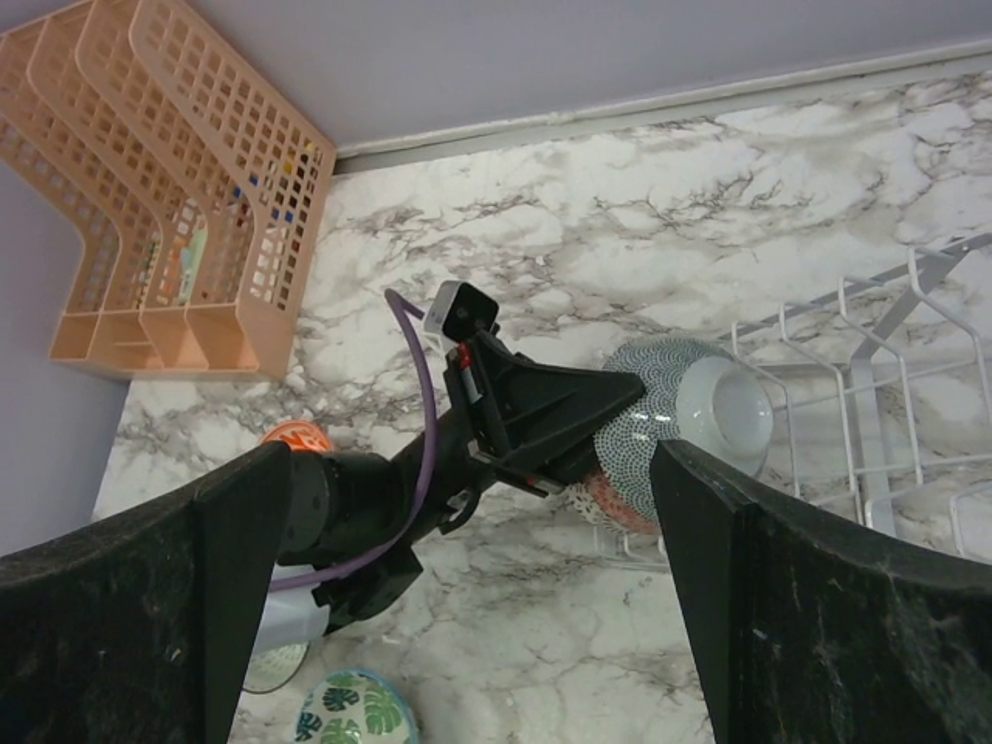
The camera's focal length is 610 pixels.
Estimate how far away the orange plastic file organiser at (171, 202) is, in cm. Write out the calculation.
True size ≈ 37.1 cm
Edges: (37, 189), (327, 189)
Apparent size = 327 − 37 = 290 px
Distance = focal length × true size / apparent size = 610 × 37.1 / 290 = 78.0 cm
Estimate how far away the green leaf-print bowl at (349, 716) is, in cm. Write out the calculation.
True size ≈ 9.3 cm
Edges: (301, 706), (408, 706)
Apparent size = 408 − 301 = 107 px
Distance = focal length × true size / apparent size = 610 × 9.3 / 107 = 53.0 cm
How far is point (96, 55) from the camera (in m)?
0.593
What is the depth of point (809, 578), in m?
0.077
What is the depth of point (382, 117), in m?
0.732
